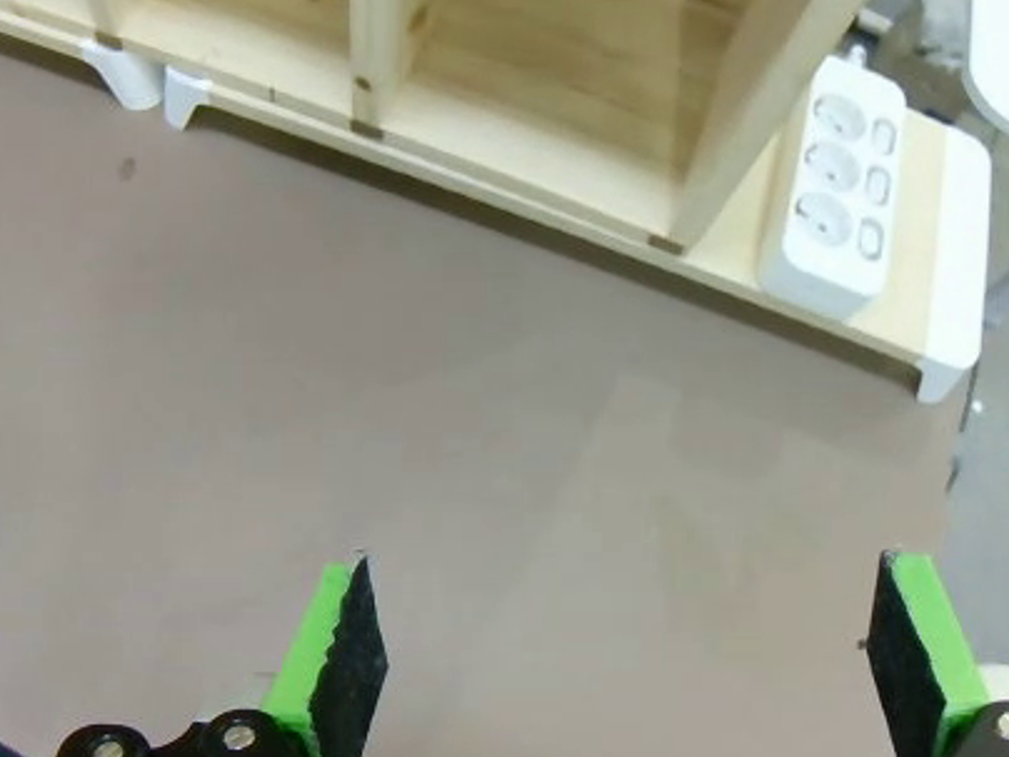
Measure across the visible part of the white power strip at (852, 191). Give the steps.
True size ≈ 7.5 cm
Edges: (778, 177), (894, 199)
Size in the image = √((894 − 778)² + (199 − 177)²) = 118 px
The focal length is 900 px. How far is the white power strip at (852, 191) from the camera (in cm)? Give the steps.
Distance = focal length × true size ÷ size in the image = 900 × 7.5 ÷ 118 = 57.2 cm
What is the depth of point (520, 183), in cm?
52.1
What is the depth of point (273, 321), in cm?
51.7
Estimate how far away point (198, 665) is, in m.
0.433
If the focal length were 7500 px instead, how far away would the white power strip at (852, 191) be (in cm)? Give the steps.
Distance = focal length × true size ÷ size in the image = 7500 × 7.5 ÷ 118 = 476.7 cm
